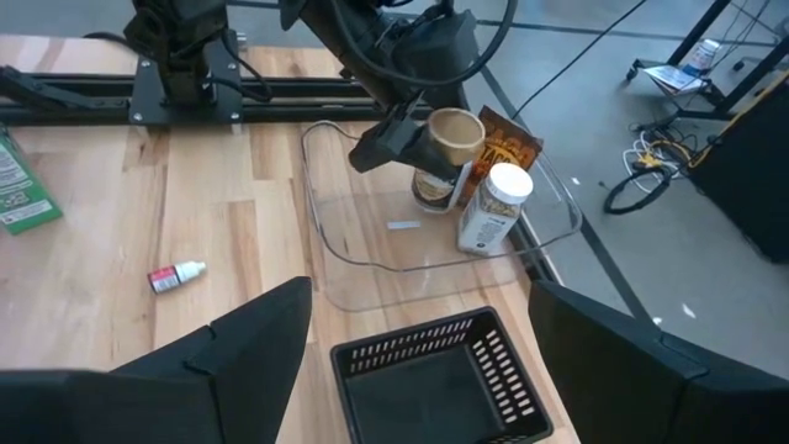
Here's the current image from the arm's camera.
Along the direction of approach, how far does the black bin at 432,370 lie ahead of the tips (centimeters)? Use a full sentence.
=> In the gripper's forward direction, the gap from the tips to the black bin at 432,370 measures 20.6 cm.
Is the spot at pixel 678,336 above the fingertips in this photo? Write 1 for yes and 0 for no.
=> 0.
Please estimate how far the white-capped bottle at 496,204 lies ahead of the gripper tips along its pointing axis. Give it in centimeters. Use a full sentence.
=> The axial distance from the jaws to the white-capped bottle at 496,204 is 27.8 cm.
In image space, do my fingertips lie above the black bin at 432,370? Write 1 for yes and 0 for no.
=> 1.
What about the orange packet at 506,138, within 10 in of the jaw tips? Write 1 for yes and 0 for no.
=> 0
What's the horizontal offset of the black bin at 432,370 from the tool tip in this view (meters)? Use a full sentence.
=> The left-right offset of the black bin at 432,370 with respect to the end effector is 0.027 m to the right.
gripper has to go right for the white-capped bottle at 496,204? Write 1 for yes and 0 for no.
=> 1
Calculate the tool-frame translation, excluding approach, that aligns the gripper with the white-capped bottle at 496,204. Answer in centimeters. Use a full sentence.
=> The alignment correction needed for the white-capped bottle at 496,204 in the gripper's frame is 9.1 cm to the right and 6.3 cm down.
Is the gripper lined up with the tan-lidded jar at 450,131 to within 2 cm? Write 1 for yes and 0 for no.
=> 0
